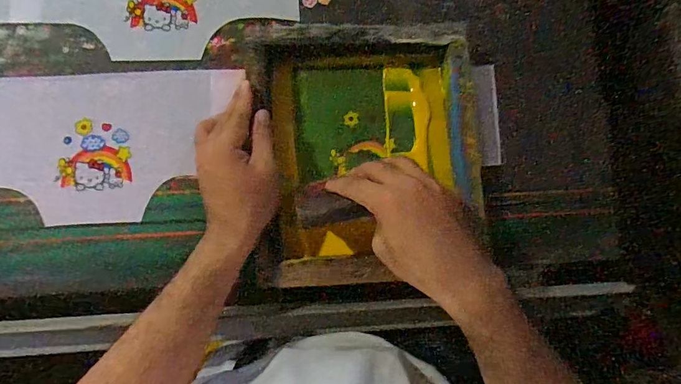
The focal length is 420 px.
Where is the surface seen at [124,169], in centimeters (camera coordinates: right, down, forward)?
(-24.2, -2.5, 47.4)

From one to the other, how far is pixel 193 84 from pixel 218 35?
0.208 feet

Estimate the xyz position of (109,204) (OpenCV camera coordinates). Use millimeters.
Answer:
(-255, 14, 467)

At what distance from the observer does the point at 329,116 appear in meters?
0.491

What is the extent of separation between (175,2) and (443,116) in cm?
33.8

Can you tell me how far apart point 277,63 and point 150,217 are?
223mm

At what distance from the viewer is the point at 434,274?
334mm

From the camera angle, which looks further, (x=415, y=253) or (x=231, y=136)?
(x=231, y=136)

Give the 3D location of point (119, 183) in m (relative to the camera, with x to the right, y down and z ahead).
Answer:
(-0.246, -0.009, 0.471)

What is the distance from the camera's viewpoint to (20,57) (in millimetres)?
482

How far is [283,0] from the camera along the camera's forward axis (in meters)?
0.533

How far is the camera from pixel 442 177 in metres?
0.478

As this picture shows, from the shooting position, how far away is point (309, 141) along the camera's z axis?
48.8cm

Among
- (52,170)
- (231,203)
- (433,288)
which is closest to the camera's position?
(433,288)

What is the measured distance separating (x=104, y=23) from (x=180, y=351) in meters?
0.378

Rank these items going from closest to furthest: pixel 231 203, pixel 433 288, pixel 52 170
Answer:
pixel 433 288 < pixel 231 203 < pixel 52 170

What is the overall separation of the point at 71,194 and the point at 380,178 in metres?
0.343

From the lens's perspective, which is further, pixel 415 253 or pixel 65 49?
pixel 65 49

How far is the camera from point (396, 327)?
1.589 ft

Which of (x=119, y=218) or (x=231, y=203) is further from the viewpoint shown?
(x=119, y=218)

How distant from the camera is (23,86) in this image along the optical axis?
47.6cm

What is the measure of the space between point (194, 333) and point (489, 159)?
369 mm

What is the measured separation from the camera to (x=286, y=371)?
41.1cm
